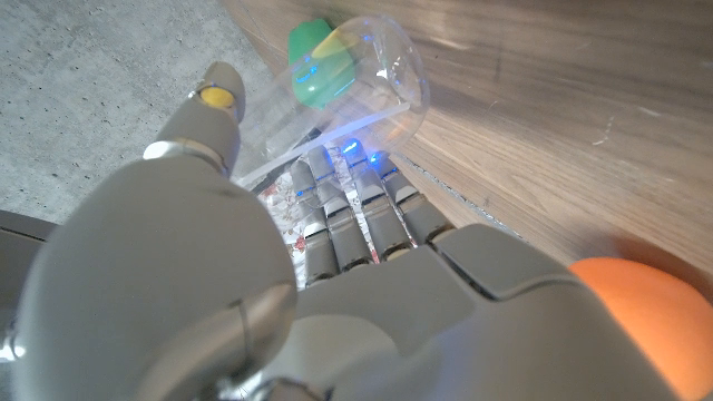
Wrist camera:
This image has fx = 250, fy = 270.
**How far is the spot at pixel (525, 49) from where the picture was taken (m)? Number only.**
0.121

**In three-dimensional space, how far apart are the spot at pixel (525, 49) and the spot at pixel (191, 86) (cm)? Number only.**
81.8

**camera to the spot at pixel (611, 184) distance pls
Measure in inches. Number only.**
5.4

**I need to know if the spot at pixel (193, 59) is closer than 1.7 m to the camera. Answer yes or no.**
Yes.

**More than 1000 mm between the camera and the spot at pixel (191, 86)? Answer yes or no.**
No.

